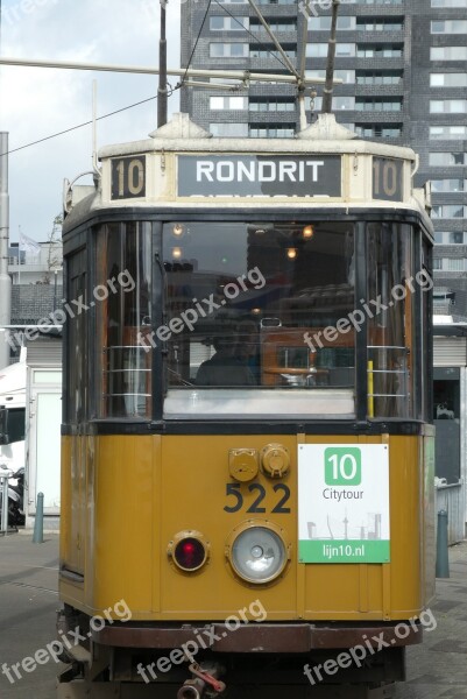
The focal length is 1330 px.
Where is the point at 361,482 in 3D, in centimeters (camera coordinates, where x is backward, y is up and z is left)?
(-675, -68, -65)

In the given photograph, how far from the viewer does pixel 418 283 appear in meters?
7.11

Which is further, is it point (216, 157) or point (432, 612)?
point (432, 612)

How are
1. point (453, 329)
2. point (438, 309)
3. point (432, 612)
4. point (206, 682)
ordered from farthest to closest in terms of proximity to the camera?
point (438, 309) → point (453, 329) → point (432, 612) → point (206, 682)

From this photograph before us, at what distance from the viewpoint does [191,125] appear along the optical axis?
707 cm

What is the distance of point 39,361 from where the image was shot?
20812 millimetres

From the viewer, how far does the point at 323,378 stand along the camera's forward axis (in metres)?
6.93

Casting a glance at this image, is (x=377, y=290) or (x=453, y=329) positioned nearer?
(x=377, y=290)

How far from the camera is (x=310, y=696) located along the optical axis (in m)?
7.35

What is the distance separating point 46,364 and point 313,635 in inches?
572

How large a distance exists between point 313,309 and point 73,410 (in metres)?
1.71

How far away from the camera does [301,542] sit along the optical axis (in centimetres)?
674

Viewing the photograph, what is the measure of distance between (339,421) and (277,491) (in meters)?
0.47

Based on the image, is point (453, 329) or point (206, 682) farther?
point (453, 329)

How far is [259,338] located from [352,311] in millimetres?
504

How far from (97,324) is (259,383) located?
922mm

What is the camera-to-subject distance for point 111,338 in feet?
22.9

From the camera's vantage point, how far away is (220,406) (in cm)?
686

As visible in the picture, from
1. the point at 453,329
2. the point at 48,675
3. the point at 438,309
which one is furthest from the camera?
the point at 438,309

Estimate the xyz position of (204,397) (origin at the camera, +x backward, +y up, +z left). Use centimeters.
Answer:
(-689, -25, 15)

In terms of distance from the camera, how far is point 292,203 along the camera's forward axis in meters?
6.94

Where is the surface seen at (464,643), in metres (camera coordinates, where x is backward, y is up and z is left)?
(-10.76, -2.38, -1.86)

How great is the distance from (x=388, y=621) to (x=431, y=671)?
10.2ft
